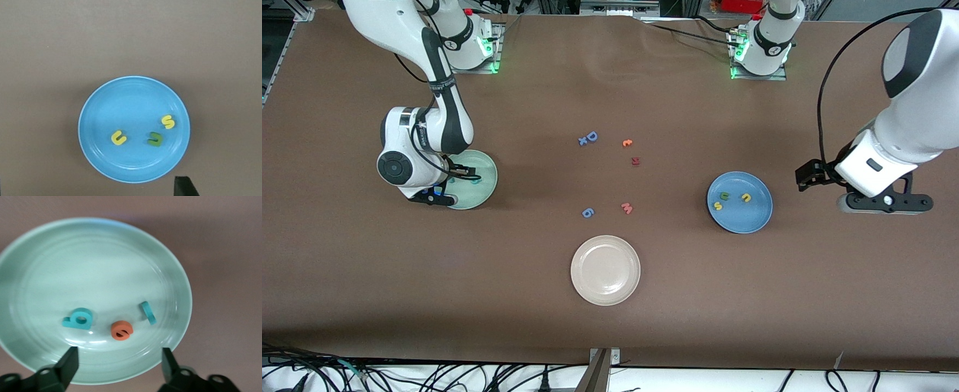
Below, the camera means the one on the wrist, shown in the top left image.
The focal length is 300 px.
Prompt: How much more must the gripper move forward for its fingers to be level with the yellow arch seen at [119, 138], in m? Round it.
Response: 0.37 m

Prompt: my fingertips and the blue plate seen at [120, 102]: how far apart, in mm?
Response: 374 mm

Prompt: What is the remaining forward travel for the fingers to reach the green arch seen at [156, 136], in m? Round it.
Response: 0.37 m

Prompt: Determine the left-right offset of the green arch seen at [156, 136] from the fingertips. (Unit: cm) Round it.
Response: right: 10 cm

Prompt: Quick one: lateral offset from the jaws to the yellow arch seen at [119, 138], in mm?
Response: right: 33 mm

